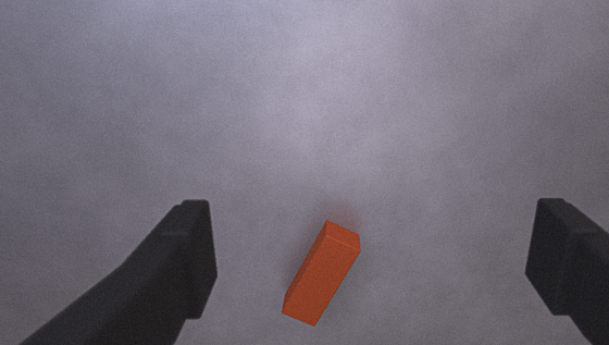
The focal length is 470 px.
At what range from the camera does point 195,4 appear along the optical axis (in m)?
0.304

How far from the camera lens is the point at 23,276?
383 mm

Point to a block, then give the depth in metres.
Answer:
[321,273], 0.336 metres

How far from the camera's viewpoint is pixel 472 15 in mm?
293

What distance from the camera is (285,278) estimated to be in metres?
0.368

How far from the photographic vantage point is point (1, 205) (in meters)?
0.362

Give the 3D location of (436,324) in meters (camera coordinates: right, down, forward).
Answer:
(0.109, 0.125, 0.375)

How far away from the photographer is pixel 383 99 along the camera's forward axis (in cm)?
31.5

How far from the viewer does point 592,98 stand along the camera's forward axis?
0.998ft

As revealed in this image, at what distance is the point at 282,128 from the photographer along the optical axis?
1.073ft
